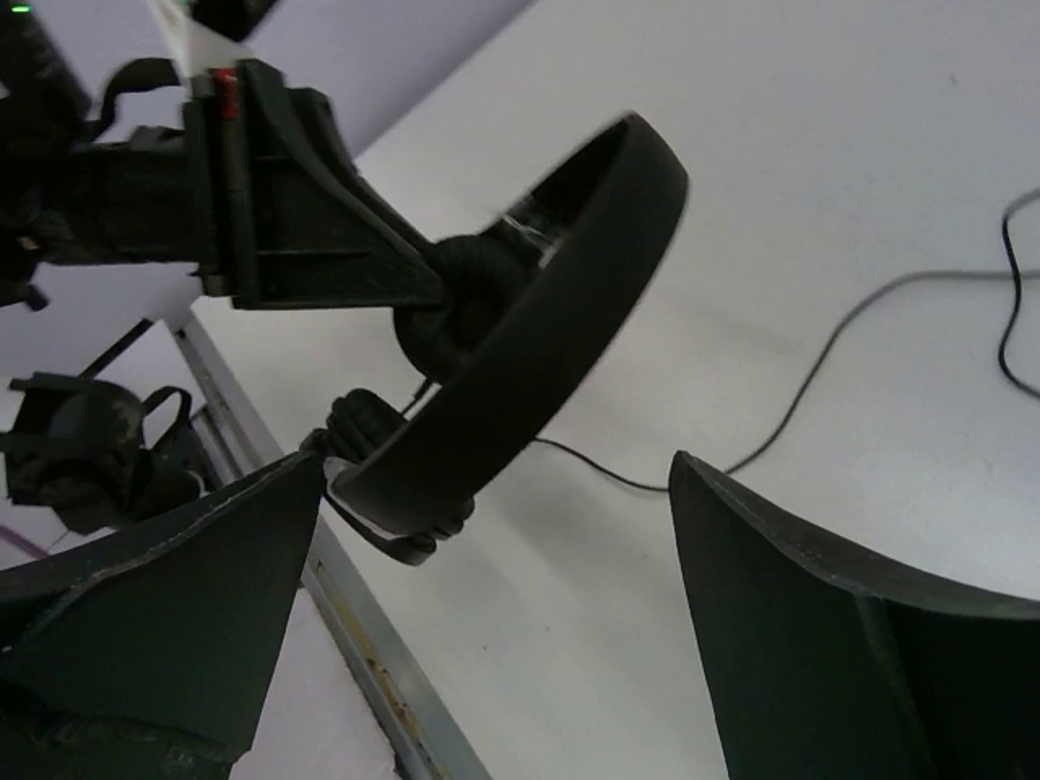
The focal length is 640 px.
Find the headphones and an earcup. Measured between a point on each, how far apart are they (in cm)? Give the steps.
Headphones: at (543, 285), depth: about 15.1 cm
Earcup: at (485, 277), depth: about 27.0 cm
Gap in the image plane: about 3.2 cm
Depth gap = 27.0 - 15.1 = 11.9 cm
Total distance = sqrt(gap in the image plane^2 + depth gap^2) = sqrt(3.2^2 + 11.9^2) = 12.3 cm
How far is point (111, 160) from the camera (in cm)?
26.2
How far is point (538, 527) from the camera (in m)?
0.395
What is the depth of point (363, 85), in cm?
71.6
